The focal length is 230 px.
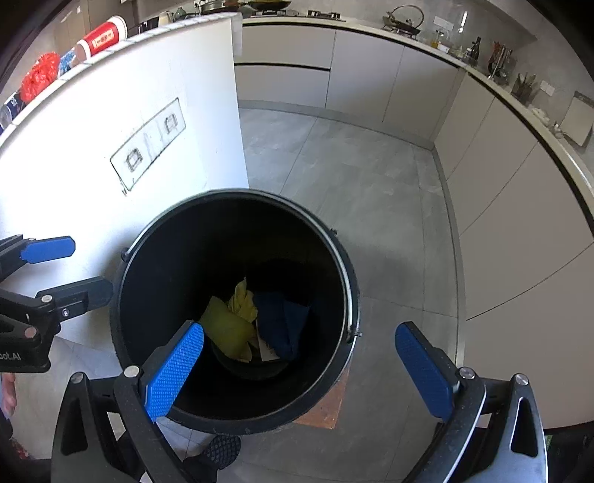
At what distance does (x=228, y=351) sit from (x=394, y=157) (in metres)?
1.502

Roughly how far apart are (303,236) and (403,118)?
1.613 m

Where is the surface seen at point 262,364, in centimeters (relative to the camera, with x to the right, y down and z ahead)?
(-5.9, 20.3, 33.9)

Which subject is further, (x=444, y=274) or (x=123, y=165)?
(x=444, y=274)

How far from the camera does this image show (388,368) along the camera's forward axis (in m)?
0.721

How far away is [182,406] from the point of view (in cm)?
13.3

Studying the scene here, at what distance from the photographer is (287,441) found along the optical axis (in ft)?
1.872

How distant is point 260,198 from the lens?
239 millimetres

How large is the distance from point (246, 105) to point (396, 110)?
45.91 inches

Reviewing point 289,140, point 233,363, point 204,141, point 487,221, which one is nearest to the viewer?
point 233,363

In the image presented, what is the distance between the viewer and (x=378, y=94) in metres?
1.267

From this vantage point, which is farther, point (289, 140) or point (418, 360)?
point (289, 140)

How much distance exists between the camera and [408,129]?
141.7 cm

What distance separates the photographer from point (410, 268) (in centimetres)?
94.8

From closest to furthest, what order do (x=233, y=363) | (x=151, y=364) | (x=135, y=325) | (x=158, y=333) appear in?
1. (x=151, y=364)
2. (x=135, y=325)
3. (x=158, y=333)
4. (x=233, y=363)

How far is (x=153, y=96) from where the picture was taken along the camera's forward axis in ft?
0.871

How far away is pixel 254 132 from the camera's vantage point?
1.427 meters

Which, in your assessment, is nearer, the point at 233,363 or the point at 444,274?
the point at 233,363

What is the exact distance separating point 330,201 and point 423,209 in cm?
54.3

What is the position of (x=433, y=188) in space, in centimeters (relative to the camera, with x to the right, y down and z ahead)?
(86.5, -35.3, 124.7)

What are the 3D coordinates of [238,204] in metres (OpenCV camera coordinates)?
(-0.064, -0.042, 0.245)

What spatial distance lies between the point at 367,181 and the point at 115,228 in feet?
3.936

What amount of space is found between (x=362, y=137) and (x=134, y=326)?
1648 millimetres
